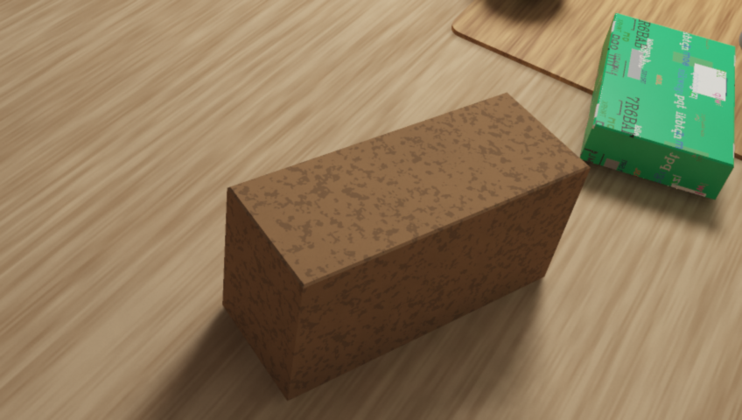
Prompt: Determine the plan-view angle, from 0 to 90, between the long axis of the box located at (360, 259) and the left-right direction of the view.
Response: 34°

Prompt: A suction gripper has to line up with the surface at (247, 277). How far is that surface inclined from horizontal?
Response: 90°

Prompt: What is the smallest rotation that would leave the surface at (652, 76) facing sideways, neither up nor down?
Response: 90°

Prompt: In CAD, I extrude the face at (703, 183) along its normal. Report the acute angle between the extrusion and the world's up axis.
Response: 90°

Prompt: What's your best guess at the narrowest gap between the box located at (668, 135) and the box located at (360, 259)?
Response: 6.6 cm

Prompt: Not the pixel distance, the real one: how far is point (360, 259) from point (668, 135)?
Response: 20.6 cm

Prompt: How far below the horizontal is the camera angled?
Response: 45°

